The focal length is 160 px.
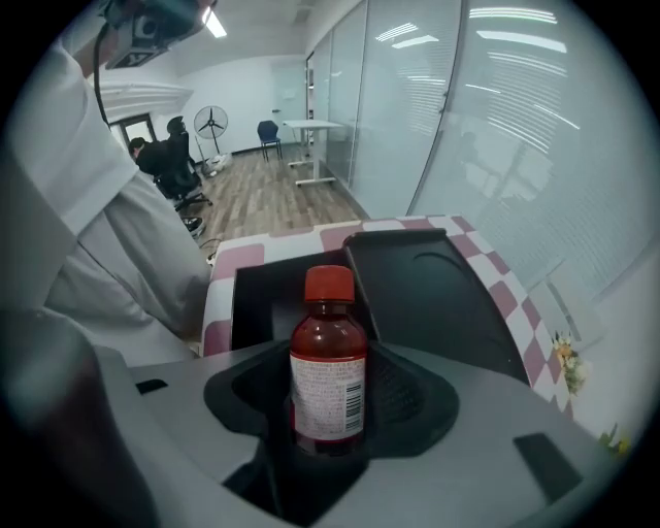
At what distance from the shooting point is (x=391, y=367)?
0.207 ft

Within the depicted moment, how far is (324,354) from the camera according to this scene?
0.241 feet

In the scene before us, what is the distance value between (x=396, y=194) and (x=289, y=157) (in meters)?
2.389

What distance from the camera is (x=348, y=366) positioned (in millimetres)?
72

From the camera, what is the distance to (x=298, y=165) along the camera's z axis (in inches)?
88.15

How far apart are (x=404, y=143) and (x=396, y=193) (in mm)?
368

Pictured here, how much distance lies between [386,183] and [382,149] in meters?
0.295

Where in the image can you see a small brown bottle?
(328,345)

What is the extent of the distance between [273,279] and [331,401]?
12.3cm

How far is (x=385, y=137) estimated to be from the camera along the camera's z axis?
1009mm

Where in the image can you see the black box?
(270, 294)

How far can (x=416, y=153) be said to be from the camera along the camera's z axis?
2.687 ft

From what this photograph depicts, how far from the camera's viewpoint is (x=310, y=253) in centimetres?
22.9

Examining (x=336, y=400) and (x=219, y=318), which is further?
(x=219, y=318)

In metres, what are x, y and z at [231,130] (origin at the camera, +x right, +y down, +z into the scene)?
(-2.085, -2.762, 2.333)

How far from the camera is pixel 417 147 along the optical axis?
79.5cm

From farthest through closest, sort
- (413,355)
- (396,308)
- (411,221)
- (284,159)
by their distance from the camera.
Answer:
(284,159) → (411,221) → (396,308) → (413,355)

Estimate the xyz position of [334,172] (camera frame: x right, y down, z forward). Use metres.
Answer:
(0.047, -1.225, 1.954)

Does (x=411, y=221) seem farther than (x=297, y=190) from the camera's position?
No
